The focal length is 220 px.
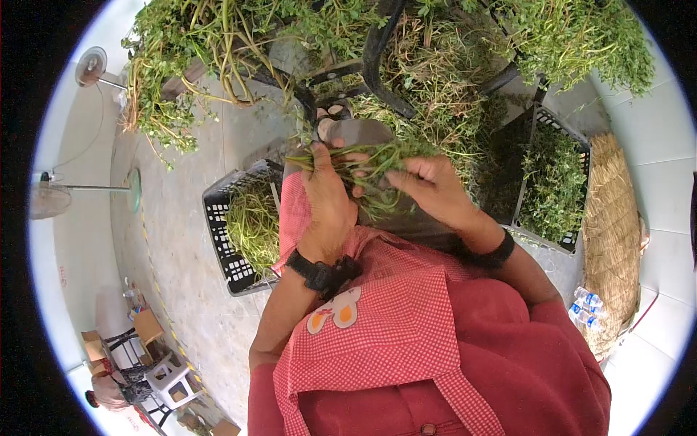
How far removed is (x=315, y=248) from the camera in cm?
25.1

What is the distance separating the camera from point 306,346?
18.9 cm

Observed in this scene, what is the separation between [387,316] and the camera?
0.649 feet

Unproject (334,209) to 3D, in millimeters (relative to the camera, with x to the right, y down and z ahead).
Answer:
(-40, -15, 251)

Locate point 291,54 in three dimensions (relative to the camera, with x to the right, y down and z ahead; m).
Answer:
(-0.454, -0.986, 0.982)

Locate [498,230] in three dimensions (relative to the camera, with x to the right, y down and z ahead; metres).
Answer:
(0.161, 0.011, 0.245)

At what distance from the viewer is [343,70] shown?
482mm

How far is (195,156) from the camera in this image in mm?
1054

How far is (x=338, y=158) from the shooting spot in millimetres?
285

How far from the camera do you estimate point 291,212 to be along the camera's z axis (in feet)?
1.33

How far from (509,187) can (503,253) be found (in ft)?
1.96

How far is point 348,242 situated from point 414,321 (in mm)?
182

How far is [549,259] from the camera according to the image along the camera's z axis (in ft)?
2.86

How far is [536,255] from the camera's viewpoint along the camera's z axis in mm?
892
